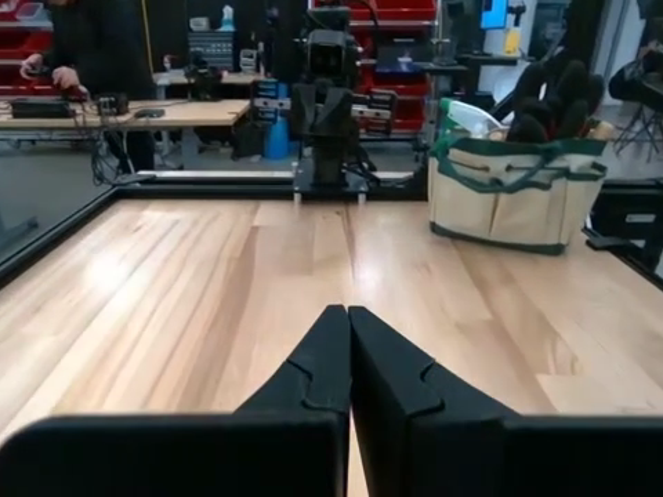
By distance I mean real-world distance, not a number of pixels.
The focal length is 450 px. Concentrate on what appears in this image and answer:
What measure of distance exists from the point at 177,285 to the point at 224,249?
0.103 meters

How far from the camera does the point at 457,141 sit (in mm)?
532

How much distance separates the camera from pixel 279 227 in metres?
0.646

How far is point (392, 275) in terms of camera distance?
52.0 centimetres

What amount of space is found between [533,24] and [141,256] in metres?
4.617

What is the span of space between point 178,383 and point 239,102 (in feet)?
7.681

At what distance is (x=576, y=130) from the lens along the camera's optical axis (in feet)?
1.699

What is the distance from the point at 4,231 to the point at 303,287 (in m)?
2.789

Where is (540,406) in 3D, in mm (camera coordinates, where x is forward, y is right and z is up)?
(338, 155, -117)

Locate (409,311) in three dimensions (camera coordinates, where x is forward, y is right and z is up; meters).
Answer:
(0.452, 0.077, -0.063)

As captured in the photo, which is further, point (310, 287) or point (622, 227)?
point (622, 227)

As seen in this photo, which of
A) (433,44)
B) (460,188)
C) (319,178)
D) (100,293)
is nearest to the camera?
(100,293)

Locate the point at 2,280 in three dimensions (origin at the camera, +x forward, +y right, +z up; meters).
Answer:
(0.472, -0.366, -0.036)

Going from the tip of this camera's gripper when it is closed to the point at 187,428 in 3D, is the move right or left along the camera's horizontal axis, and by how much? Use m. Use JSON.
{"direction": "left", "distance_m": 0.016}

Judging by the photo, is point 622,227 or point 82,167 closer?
point 622,227

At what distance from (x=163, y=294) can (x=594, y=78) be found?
52.6 centimetres

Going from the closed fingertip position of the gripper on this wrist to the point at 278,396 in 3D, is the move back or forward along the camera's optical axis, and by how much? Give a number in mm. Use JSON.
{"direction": "back", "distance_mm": 47}

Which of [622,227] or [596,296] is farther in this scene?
[622,227]

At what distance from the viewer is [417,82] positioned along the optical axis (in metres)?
4.411

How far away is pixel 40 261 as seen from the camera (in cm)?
53.3

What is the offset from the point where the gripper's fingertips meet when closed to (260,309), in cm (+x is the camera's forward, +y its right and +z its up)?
(33.7, -7.6, -4.2)

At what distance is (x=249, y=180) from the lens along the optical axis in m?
0.798

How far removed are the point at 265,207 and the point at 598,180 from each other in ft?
1.505

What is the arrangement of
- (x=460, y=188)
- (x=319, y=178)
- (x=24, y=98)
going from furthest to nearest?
(x=24, y=98), (x=319, y=178), (x=460, y=188)

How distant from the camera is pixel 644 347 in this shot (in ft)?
1.340

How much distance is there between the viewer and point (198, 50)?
4.516 meters

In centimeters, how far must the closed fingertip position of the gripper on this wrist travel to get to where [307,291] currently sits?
37.4
